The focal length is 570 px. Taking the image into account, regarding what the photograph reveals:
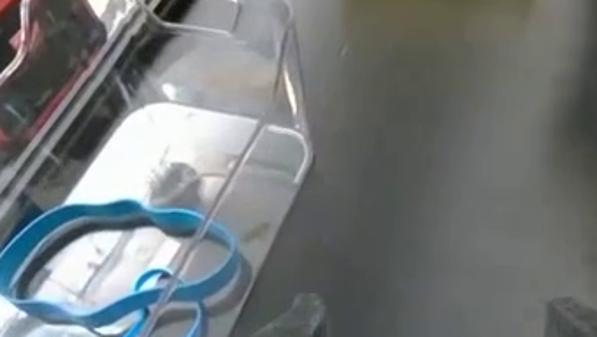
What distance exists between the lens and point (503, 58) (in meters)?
0.396

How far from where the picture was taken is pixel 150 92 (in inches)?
17.74

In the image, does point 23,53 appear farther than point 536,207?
Yes

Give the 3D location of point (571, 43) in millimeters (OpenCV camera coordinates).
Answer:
(195, -91, 391)

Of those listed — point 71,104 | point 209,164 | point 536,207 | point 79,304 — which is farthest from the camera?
point 71,104

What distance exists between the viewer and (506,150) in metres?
0.349

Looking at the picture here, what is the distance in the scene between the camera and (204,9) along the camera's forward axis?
50.2 centimetres

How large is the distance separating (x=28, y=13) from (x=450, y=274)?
286 mm

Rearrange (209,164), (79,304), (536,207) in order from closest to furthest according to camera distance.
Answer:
(536,207) → (79,304) → (209,164)

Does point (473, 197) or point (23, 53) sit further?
point (23, 53)

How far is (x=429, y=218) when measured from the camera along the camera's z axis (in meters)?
0.331

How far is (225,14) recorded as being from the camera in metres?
0.492

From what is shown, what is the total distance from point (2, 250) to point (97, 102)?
0.395ft

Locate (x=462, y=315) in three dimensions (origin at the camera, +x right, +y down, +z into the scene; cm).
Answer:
(8.8, 7.8, 29.1)

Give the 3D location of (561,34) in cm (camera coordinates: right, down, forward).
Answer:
(19.1, -9.8, 39.9)

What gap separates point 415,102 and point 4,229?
277 millimetres

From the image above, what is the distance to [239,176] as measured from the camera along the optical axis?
1.254 feet

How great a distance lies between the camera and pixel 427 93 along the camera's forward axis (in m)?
0.392

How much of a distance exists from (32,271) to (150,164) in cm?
9.7

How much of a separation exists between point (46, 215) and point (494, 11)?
0.342 m

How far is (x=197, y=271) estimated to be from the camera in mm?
345

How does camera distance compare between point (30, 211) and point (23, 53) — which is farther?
point (30, 211)

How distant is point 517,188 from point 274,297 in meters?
0.158
